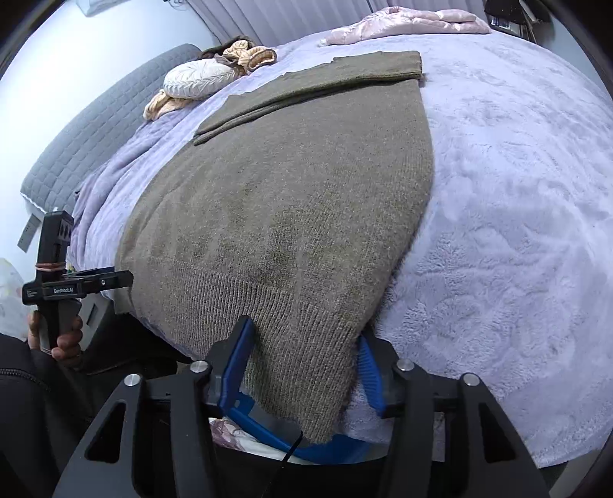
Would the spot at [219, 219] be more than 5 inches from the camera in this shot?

Yes

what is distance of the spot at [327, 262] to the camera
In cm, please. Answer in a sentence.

Relative to the camera, the spot at [327, 262] sits at a depth of 11 centimeters.

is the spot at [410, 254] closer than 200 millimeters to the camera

Yes

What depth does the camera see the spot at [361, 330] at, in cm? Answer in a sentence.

The spot at [361, 330] lies at roughly 10 centimeters from the camera.

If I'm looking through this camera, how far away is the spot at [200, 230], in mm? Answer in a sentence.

From the viewpoint of this photo, the spot at [200, 230] is 181 millimeters away.

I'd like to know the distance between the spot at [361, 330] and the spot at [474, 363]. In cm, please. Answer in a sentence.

In the real scene, the spot at [361, 330] and the spot at [474, 363] are separated by 5 centimeters, point to point.

